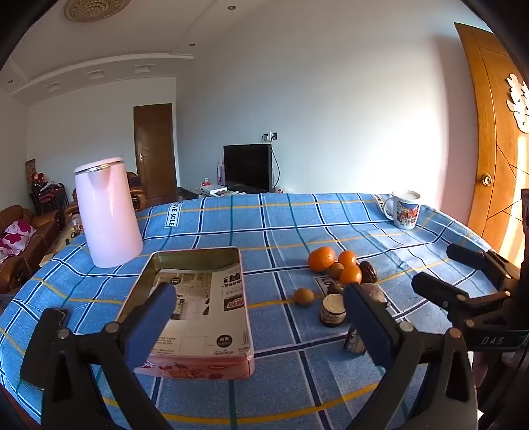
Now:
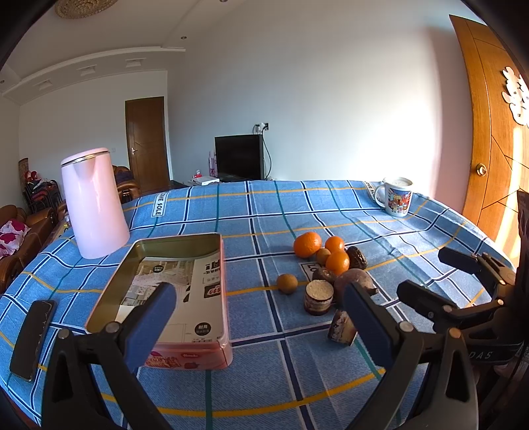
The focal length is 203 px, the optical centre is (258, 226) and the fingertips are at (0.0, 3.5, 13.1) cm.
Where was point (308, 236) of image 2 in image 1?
[323, 251]
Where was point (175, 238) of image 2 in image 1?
[193, 251]
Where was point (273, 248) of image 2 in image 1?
[288, 262]
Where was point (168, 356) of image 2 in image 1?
[194, 368]
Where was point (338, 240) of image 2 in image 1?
[351, 254]
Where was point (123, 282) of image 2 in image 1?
[141, 293]
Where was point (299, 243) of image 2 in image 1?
[314, 258]
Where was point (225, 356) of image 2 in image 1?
[249, 367]
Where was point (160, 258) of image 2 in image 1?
[177, 270]
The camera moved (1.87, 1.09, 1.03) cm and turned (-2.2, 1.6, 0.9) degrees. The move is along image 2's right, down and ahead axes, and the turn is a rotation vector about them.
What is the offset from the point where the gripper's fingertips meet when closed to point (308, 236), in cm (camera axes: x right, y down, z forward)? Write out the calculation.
Same point in image 1: (323, 251)
Lens distortion: small
With the camera's turn undone = (323, 251) rotated by (2.2, -1.6, -0.9) degrees = (317, 242)
Shift in x = 317 - 308 = 9 px, too small to triangulate
Depth ≈ 30.9 cm
Right of the camera ≈ 7.8 cm
Down from the camera ≈ 1.7 cm
From the fingertips = (right, down, depth) - fingertips = (7.8, 1.7, 30.9) - (0.0, 3.5, 13.1) = (7.8, -1.8, 17.8) cm
Between the fingers? no
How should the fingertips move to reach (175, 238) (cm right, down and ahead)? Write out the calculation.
Same point in image 1: (193, 251)
Lens distortion: too large to triangulate
Depth ≈ 30.6 cm
Right of the camera ≈ -13.4 cm
Down from the camera ≈ 2.0 cm
From the fingertips = (right, down, depth) - fingertips = (-13.4, 2.0, 30.6) - (0.0, 3.5, 13.1) = (-13.4, -1.5, 17.5) cm
Between the fingers? no
